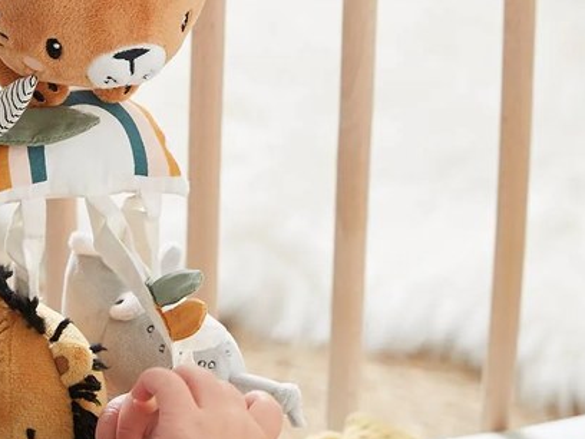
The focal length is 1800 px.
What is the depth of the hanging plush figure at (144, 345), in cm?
83.1
